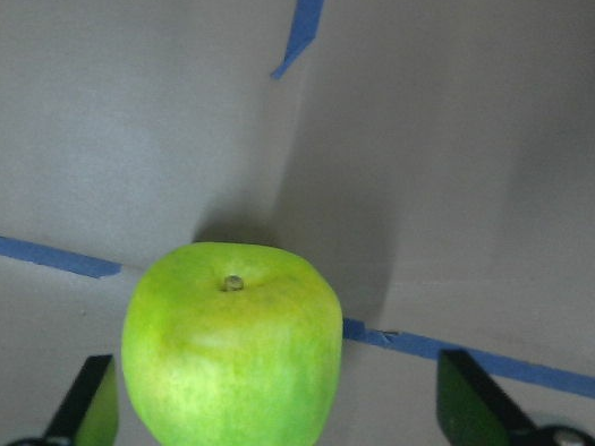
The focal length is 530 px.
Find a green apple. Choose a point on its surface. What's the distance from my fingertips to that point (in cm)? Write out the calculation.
Where the fingertips would meet: at (273, 365), depth ≈ 16.0 cm
Green apple: at (232, 344), depth ≈ 16.3 cm
Forward = object depth − fingertip depth = 16.3 − 16.0 = 0.3 cm
Right of the fingertips ≈ -1.2 cm
Down from the fingertips ≈ -0.5 cm
Straight-line distance = √(forward² + right² + down²) = √(0.3² + (-1.2)² + (-0.5)²) = 1.3 cm
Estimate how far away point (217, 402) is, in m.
0.160
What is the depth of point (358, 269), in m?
0.221
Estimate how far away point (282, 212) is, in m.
0.219
